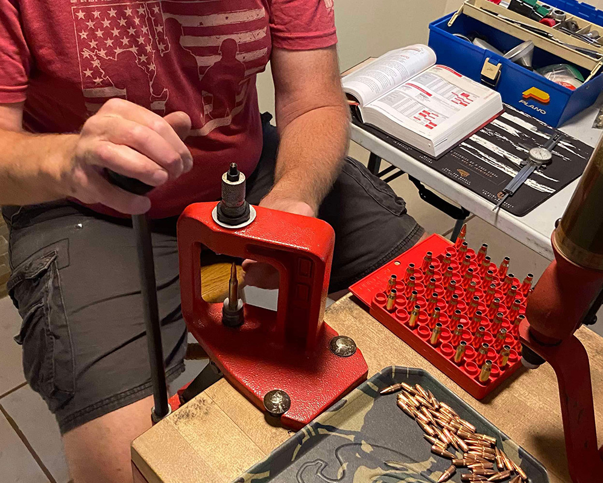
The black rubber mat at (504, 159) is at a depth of 120.6 cm.
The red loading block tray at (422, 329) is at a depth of 92.1 cm.
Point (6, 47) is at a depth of 96.3 cm.
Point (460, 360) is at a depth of 89.5 cm.
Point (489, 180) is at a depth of 116.7 cm.
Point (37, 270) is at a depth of 104.8 cm.
